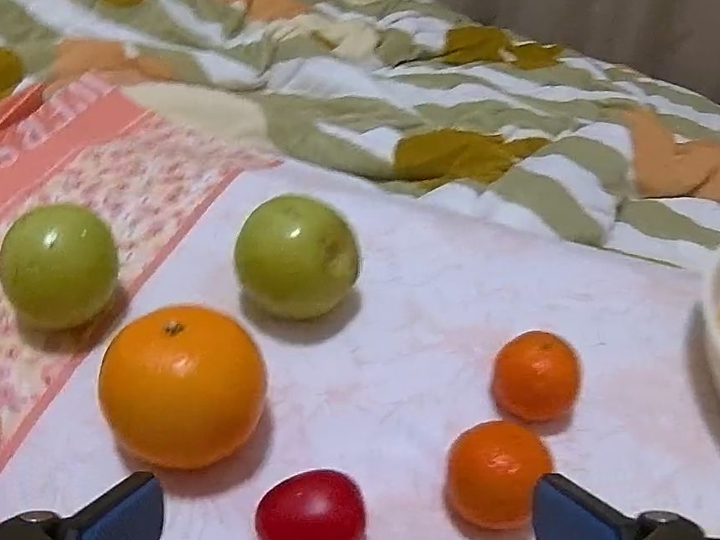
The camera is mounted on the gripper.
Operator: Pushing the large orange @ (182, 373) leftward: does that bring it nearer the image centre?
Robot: no
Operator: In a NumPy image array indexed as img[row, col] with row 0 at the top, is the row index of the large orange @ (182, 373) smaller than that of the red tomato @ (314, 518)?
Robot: yes
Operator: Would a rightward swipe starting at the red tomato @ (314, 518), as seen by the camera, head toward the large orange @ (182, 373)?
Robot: no
